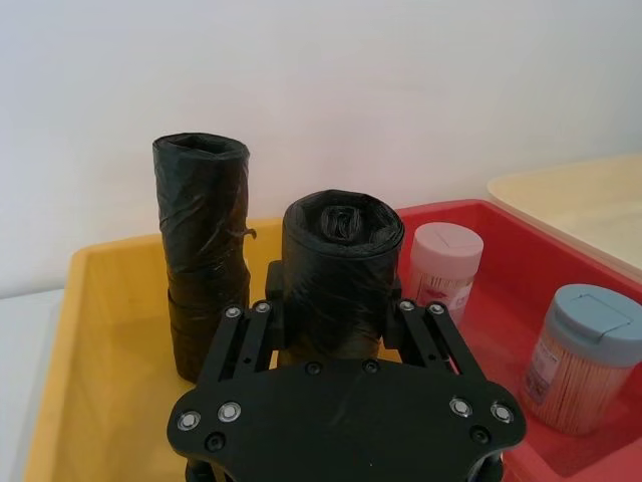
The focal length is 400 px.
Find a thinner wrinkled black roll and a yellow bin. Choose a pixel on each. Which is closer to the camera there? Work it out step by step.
Thinner wrinkled black roll: pixel (202, 261), depth ≈ 23.4 cm
Yellow bin: pixel (95, 332), depth ≈ 27.8 cm
Comparison: 23.4 < 27.8
Answer: thinner wrinkled black roll
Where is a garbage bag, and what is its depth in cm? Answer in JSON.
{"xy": [341, 265], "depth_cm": 13.8}
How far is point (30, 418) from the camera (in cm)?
25.8
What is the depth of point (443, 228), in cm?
32.9
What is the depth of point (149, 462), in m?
0.23
